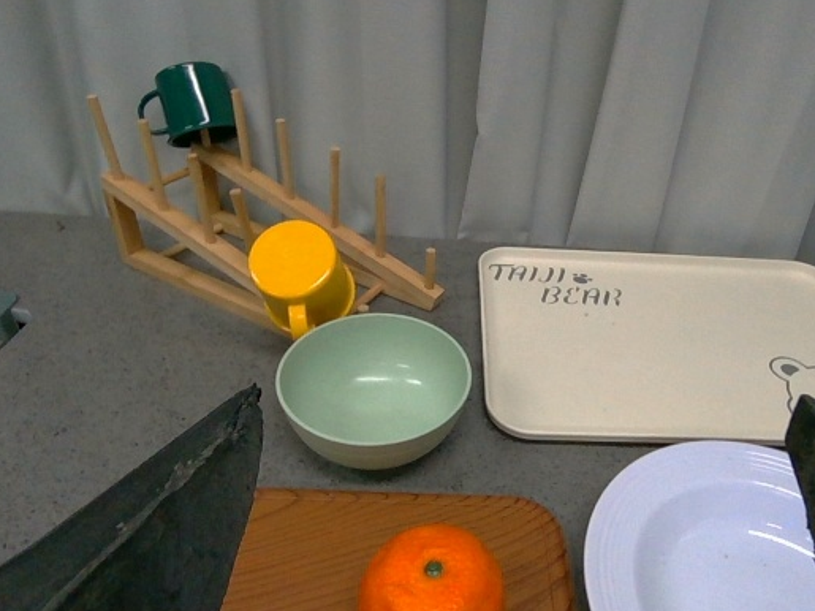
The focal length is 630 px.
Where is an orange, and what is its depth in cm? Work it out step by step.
Pixel: (432, 586)
Edge pixels: (360, 596), (504, 596)
Apparent size = 504 − 360 = 144 px
True size ≈ 7.0 cm
Distance from the camera = focal length × true size / apparent size = 630 × 7.0 / 144 = 30.6 cm
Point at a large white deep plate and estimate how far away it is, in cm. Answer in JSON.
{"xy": [611, 345], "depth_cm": 58.7}
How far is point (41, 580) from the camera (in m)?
0.062
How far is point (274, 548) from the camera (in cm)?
38.0
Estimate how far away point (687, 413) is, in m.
0.516
